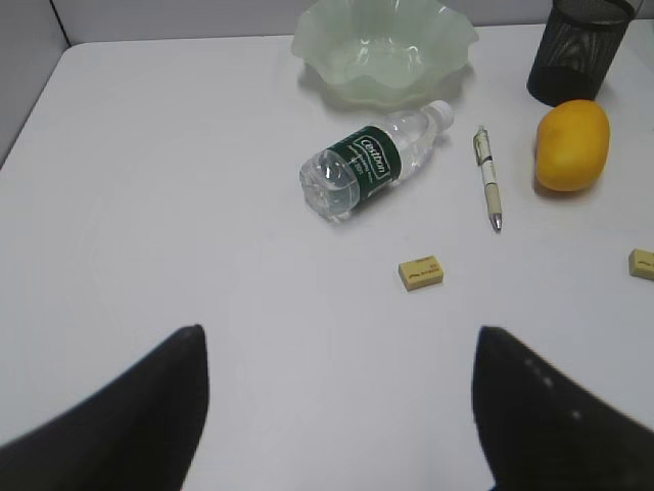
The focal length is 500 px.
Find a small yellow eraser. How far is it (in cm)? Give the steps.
Position in the image: (641, 260)
Edge pixels: (641, 250), (641, 277)
Size in the image = 277 - 250 = 27 px
Actual size ≈ 2.4 cm
Depth = focal length · actual size / size in the image = 500 · 2.4 / 27 = 44.4 cm
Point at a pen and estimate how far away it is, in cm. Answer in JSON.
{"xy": [482, 147], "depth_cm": 51.7}
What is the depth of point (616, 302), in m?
0.41
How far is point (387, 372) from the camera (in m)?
0.37
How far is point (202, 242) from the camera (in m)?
0.45
